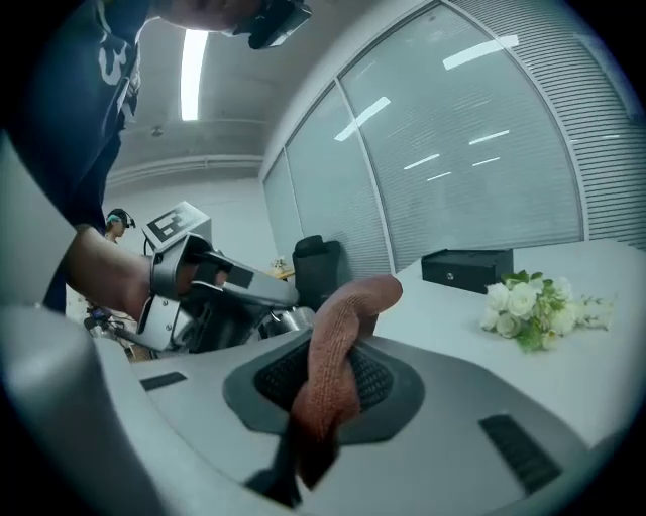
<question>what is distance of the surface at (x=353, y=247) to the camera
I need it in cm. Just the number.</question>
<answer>125.0</answer>
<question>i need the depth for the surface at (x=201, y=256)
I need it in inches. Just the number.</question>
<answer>5.0</answer>
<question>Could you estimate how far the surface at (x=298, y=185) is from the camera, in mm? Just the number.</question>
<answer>1690</answer>
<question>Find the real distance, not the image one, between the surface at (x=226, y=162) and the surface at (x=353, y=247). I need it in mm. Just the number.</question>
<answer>2647</answer>
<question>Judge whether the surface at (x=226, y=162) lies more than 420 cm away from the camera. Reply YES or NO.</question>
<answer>NO.</answer>
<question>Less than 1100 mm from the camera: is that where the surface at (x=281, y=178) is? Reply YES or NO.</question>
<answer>NO.</answer>
